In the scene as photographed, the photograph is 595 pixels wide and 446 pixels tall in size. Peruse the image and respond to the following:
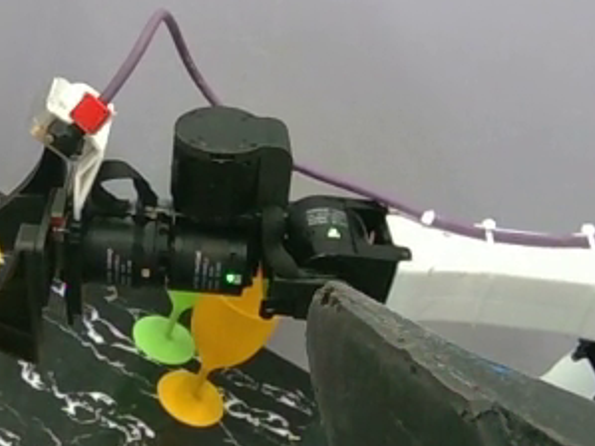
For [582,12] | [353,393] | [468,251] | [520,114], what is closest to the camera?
[353,393]

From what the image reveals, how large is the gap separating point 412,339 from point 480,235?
1.564 ft

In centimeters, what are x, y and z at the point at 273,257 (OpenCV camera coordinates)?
(-1.6, 2.1, 52.9)

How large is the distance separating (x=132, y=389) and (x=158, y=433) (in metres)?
0.059

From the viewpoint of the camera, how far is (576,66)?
818 mm

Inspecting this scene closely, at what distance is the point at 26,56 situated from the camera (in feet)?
3.214

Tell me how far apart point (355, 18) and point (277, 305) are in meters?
0.397

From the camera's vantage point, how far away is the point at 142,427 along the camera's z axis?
87.7cm

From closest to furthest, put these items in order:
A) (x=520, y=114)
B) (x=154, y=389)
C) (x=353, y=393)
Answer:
1. (x=353, y=393)
2. (x=520, y=114)
3. (x=154, y=389)

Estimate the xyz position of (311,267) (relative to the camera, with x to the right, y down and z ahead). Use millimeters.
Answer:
(6, 26, 524)

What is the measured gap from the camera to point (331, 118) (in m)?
0.898

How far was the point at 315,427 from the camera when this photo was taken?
0.990 m

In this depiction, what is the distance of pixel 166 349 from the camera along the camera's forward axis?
0.973m

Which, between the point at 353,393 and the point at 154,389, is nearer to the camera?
the point at 353,393

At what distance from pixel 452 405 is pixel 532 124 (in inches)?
30.63

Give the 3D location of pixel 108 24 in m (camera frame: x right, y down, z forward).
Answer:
(-0.205, -0.219, 0.928)

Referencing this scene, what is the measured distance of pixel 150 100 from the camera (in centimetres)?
95.6

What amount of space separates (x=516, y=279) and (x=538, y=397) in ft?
1.552

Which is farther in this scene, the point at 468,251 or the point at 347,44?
the point at 347,44

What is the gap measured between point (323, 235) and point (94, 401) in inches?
17.76

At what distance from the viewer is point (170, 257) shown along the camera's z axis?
537 mm

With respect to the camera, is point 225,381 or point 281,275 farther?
point 225,381

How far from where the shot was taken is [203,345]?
88.0cm
